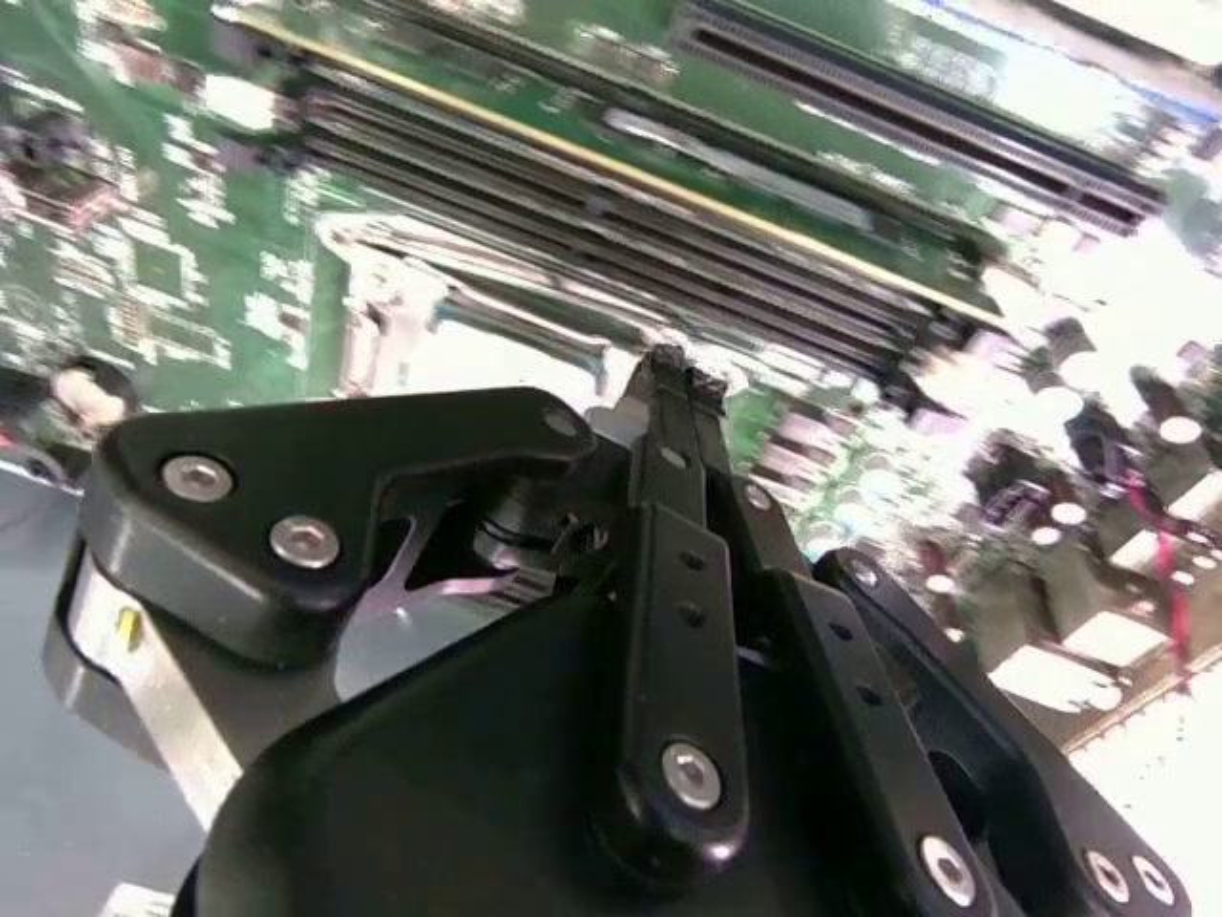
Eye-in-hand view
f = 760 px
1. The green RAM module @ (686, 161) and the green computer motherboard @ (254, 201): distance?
about 10.4 cm
